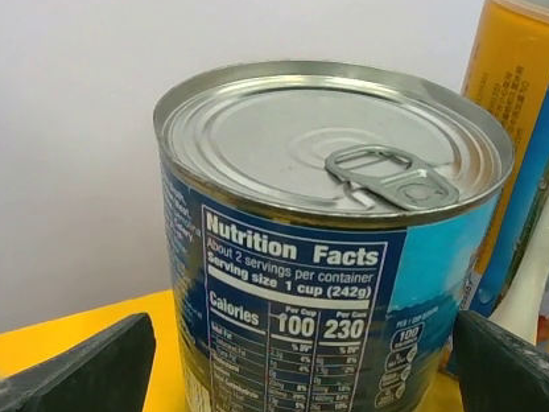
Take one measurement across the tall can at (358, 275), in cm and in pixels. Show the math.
Physical size: about 7.2 cm
Opposite edges: (175, 296), (468, 264)
Size in pixels = sqrt((468 - 175)^2 + (296 - 264)^2) = 295 px
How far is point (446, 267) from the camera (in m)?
0.106
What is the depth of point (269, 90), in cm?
13.2
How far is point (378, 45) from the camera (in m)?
0.319
